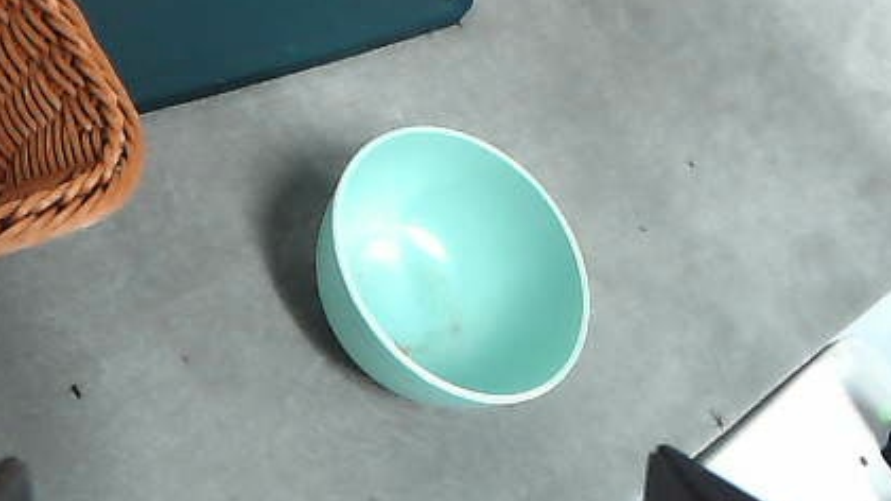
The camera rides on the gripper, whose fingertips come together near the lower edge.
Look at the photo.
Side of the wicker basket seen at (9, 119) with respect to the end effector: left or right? left
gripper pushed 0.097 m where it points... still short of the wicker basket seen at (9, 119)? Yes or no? yes
